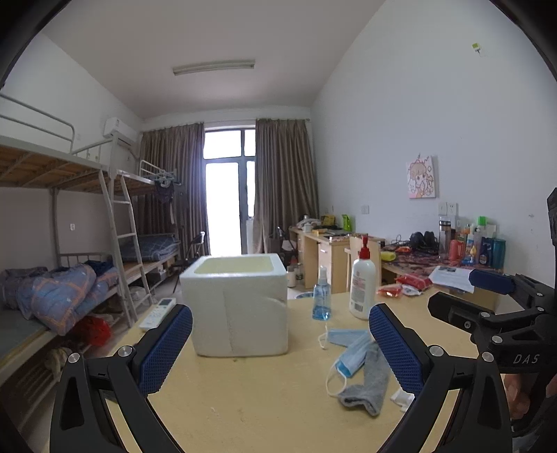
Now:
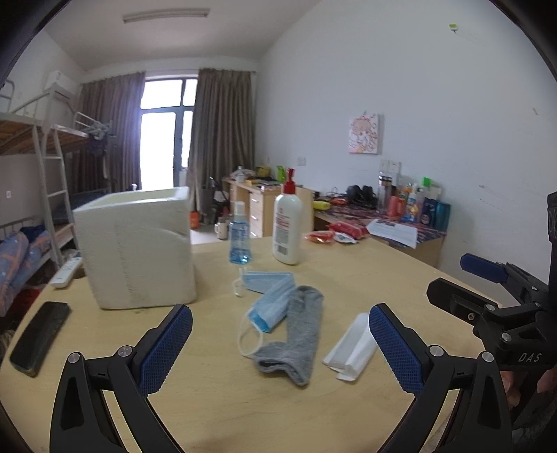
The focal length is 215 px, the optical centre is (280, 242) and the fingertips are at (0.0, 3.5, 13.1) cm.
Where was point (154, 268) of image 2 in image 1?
[256, 327]
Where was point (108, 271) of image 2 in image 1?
[212, 327]
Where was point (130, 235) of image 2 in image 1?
[237, 301]
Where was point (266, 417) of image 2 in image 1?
[347, 439]
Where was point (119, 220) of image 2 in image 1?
[227, 289]
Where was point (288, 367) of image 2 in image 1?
[365, 402]
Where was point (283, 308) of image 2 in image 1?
[362, 358]
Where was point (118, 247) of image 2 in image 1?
[225, 310]
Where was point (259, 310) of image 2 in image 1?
[344, 360]
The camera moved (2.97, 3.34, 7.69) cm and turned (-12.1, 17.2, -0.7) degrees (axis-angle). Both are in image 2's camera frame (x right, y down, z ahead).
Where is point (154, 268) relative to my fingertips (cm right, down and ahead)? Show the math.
In image 1: (256, 327)
Lens distortion: too large to triangulate
Depth ≈ 25.9 cm
Right of the camera ≈ -17.3 cm
Down from the camera ≈ 3.5 cm
From the fingertips = (right, down, depth) - fingertips = (-17.3, 3.5, 25.9) - (0.0, 3.5, 13.1) = (-17.3, 0.0, 12.8) cm
Is that point where the fingertips would close? no
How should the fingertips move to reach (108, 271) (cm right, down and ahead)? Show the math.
In image 1: (212, 327)
Lens distortion: too large to triangulate
Depth ≈ 22.9 cm
Right of the camera ≈ -24.3 cm
Down from the camera ≈ 4.1 cm
From the fingertips = (right, down, depth) - fingertips = (-24.3, 4.1, 22.9) - (0.0, 3.5, 13.1) = (-24.3, 0.6, 9.8) cm
Is that point where the fingertips would close? no
